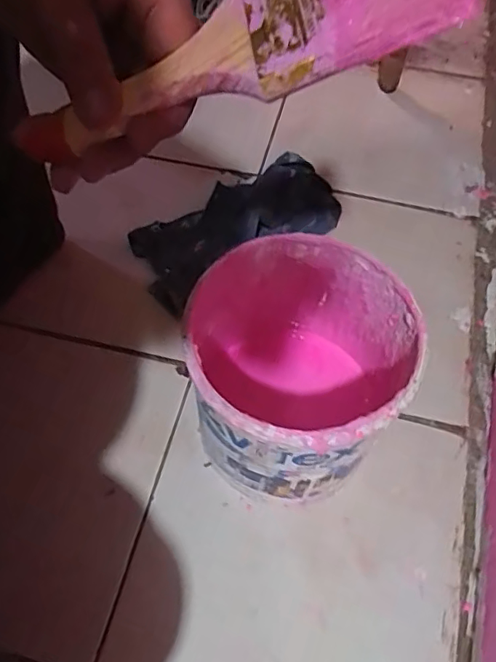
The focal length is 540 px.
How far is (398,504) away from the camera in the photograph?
52.2 cm

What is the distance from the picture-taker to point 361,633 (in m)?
0.46

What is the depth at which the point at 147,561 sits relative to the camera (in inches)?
19.47

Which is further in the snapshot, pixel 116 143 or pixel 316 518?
pixel 316 518

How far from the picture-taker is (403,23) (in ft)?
0.57

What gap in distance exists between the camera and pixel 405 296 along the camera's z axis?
424 millimetres

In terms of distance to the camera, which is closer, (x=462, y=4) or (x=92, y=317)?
(x=462, y=4)

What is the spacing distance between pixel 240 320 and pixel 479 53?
2.184 feet

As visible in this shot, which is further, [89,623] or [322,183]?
[322,183]

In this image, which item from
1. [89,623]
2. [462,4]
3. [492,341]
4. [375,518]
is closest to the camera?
[462,4]

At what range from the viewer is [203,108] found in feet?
2.48

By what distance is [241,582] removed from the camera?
1.592 feet

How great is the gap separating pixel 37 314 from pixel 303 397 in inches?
12.37

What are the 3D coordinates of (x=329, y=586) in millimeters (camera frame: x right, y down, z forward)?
(72, 226, 482)

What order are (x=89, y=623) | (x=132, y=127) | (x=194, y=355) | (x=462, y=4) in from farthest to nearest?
(x=89, y=623), (x=194, y=355), (x=132, y=127), (x=462, y=4)

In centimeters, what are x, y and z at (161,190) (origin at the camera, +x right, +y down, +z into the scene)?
(-11.5, -18.8, 72.9)

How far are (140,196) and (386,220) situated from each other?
0.33 metres

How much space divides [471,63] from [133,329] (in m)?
0.68

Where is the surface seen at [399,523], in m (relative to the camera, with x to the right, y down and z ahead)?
(0.142, 0.181, 0.511)

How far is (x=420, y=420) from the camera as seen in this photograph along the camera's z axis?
22.32 inches

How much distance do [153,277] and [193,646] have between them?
1.239 feet

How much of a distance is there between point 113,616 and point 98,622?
0.01 metres

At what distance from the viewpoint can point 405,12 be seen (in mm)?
175
